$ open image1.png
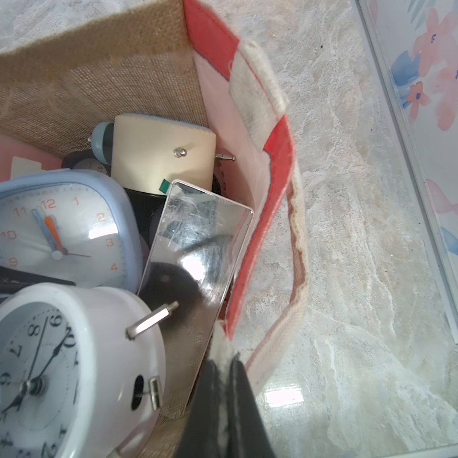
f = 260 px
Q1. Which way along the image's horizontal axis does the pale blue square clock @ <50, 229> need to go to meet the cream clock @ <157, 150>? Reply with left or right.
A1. right

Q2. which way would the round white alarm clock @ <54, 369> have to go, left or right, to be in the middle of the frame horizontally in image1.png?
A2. right

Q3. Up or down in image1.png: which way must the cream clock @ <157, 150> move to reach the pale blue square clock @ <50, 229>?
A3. down

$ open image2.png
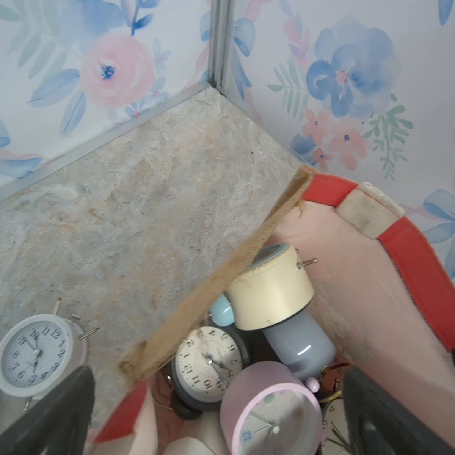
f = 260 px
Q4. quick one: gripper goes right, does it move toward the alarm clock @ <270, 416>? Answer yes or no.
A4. Yes

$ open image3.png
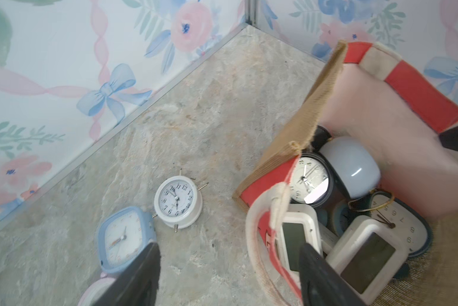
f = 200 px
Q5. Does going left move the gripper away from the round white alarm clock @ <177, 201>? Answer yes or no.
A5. No

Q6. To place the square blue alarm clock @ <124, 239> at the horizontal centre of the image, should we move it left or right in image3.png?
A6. right

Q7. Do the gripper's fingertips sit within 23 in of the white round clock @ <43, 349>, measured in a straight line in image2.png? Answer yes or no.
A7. Yes

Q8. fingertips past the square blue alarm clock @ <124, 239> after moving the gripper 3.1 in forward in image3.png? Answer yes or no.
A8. No

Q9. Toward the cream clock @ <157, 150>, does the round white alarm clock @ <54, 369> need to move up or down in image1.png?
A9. up

